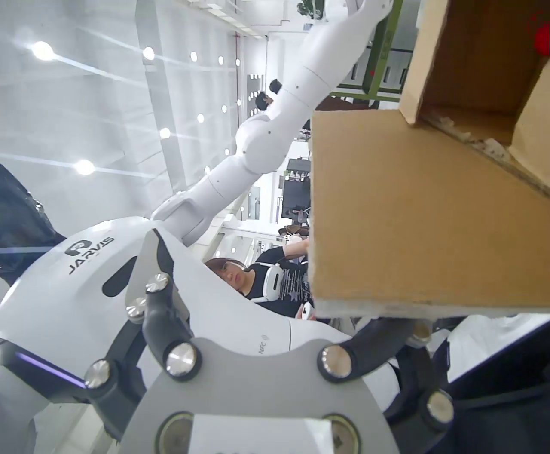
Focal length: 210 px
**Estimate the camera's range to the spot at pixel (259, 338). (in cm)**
30.9 cm.

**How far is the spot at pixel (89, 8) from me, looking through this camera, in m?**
2.528 m.

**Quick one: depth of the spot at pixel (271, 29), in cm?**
562.1 cm.

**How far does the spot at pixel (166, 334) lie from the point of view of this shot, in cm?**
6.7 cm.

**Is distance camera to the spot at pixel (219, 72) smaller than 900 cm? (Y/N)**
Y.

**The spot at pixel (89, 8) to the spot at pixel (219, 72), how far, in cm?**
370.7 cm.

